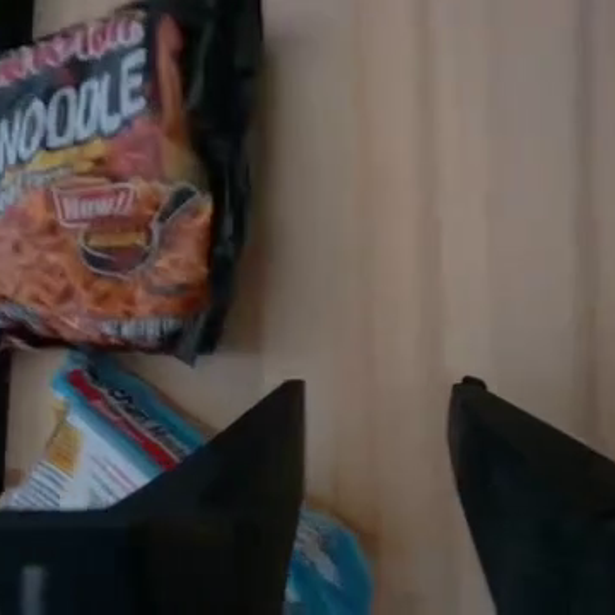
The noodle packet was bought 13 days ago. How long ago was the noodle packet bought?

13 days ago

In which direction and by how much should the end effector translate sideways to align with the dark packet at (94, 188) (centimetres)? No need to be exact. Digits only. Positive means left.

8

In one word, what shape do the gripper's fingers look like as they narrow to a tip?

Triangular

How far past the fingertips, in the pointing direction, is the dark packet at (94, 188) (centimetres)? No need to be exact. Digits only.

7

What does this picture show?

A wrist or hand-held camera view of a noodle packet and a blue and white package lying on a light wooden surface, with dark gripper fingers at the bottom.

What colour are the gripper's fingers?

Black

